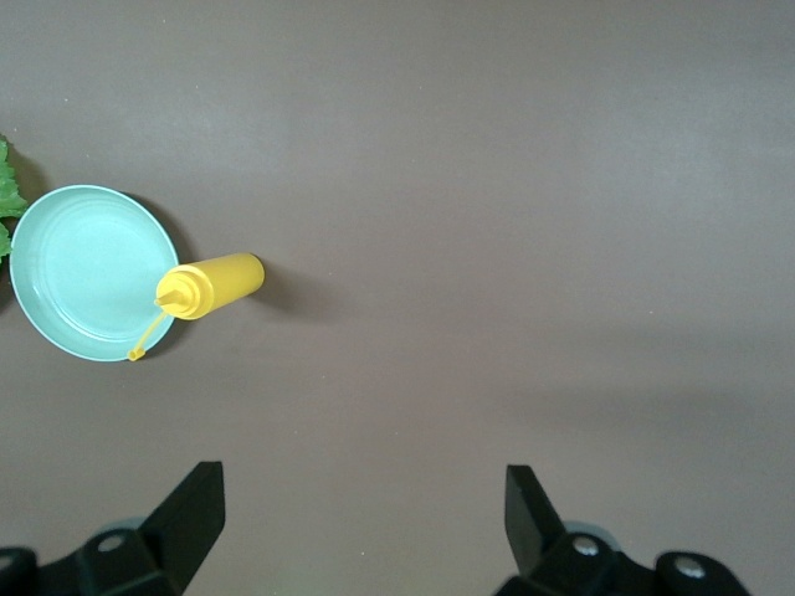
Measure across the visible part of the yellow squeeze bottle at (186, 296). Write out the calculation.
Actual span ≈ 4.8 cm
Endpoints: (171, 269), (199, 318)
Span in pixels = √((199 − 171)² + (318 − 269)²) = 56 px
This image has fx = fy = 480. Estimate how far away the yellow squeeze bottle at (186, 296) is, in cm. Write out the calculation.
Distance = focal length × actual span ÷ span in pixels = 480 × 4.8 ÷ 56 = 41.1 cm
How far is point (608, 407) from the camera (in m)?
0.54
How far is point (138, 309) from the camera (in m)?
0.56
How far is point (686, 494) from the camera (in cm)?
55.4
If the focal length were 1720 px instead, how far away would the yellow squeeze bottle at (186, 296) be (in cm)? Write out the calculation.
Distance = focal length × actual span ÷ span in pixels = 1720 × 4.8 ÷ 56 = 147.4 cm
